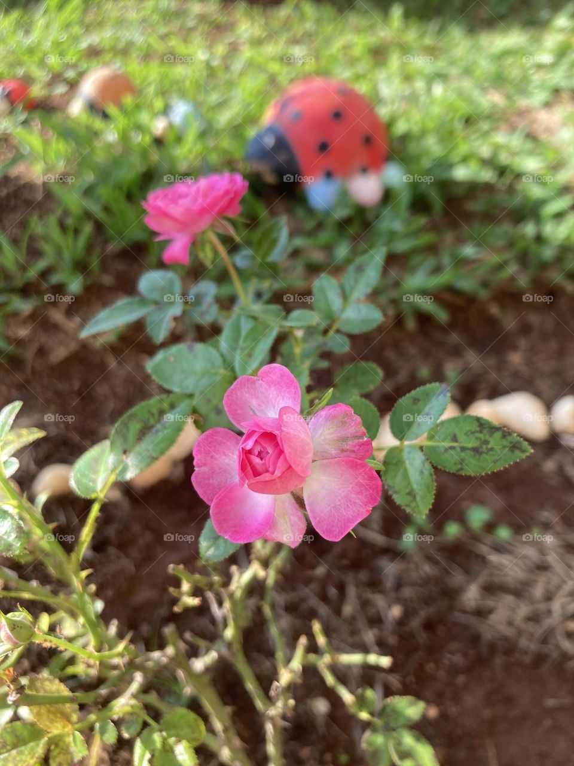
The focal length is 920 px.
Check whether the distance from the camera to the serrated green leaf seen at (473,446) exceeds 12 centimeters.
Yep
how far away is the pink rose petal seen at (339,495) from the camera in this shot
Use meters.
0.26 meters
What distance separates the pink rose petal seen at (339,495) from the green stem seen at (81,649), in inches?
4 inches
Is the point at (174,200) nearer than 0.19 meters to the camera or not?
Nope
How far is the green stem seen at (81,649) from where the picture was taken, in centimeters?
30 centimeters
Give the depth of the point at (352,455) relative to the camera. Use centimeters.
27 centimeters
